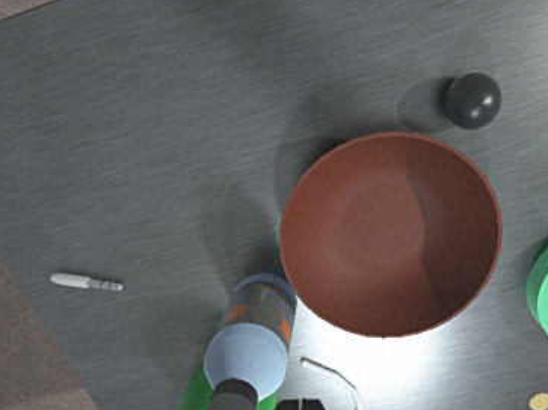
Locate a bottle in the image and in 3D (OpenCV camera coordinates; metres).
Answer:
(249, 348), at (-0.015, 0.099, 0.289)

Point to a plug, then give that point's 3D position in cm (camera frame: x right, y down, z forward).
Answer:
[83, 282], at (-16.6, 7.2, 40.3)

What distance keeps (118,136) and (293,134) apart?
14.0 cm

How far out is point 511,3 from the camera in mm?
297

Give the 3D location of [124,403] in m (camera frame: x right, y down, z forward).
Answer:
(-0.153, 0.209, 0.453)

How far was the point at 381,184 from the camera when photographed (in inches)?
13.52

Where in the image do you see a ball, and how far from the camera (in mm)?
(473,101), 283 mm

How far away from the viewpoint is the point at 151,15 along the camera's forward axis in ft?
1.111

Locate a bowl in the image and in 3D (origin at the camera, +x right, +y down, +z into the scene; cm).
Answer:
(390, 235), at (10.1, 2.7, 35.5)

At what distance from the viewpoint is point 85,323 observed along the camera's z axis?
0.429m

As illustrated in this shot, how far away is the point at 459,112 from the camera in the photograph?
0.953 feet

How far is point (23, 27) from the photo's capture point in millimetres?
355

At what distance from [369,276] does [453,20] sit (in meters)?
0.210

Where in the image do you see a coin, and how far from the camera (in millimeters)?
[541,401], 383 millimeters

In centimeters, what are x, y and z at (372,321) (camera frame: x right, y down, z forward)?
(8.4, 10.0, 34.6)

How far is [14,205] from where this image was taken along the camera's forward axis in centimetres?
40.1

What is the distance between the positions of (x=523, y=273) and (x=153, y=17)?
0.363 m

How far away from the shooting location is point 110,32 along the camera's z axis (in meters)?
0.346
